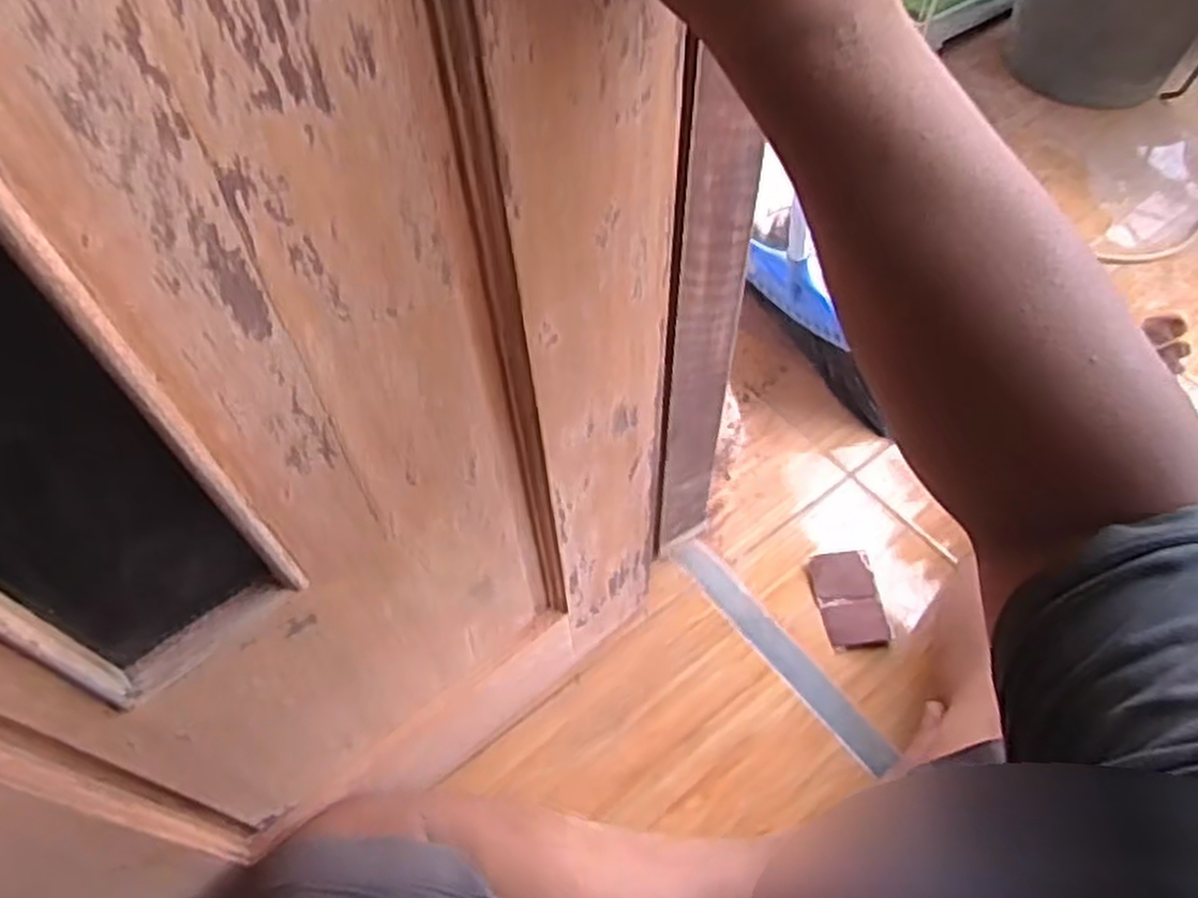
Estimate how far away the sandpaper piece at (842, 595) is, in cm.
84.1
